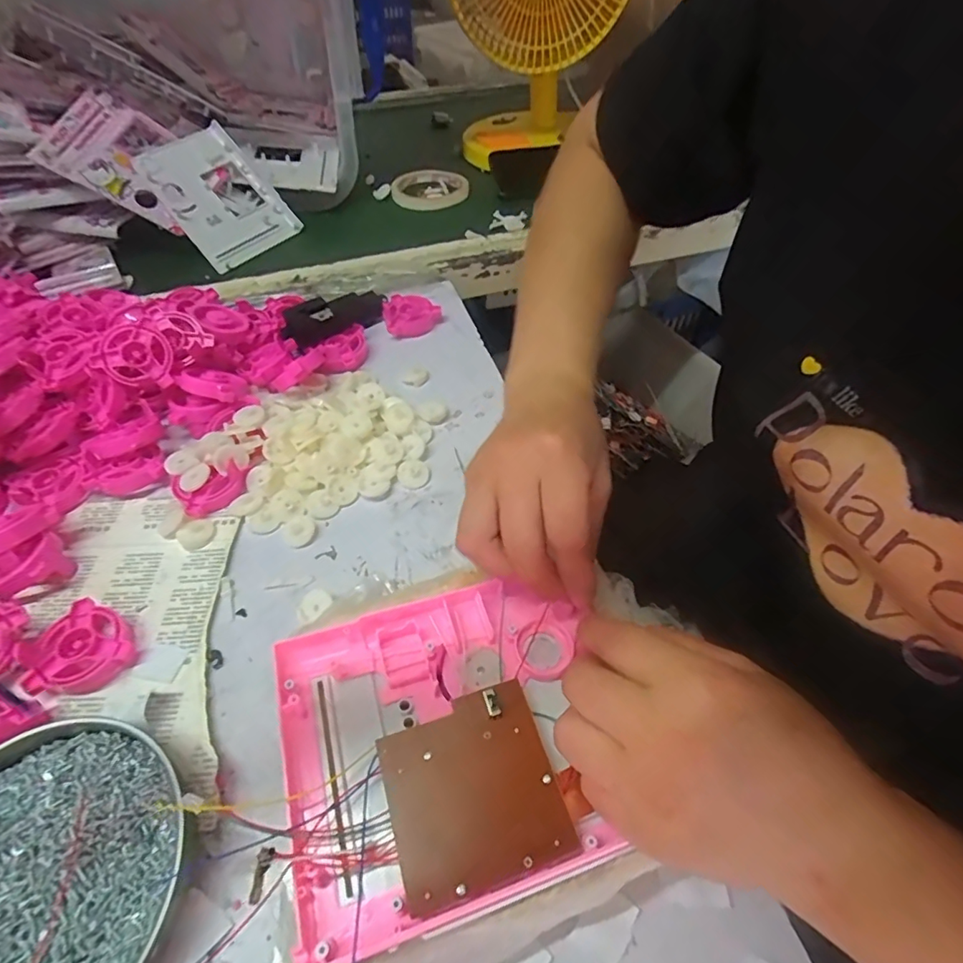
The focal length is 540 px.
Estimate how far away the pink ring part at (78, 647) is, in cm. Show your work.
Endpoints: (19, 648), (139, 648)
Physical size ≈ 6.9 cm
Size in the image = 139 − 19 = 120 px
Distance = focal length × physical size / size in the image = 540 × 6.9 / 120 = 31.1 cm
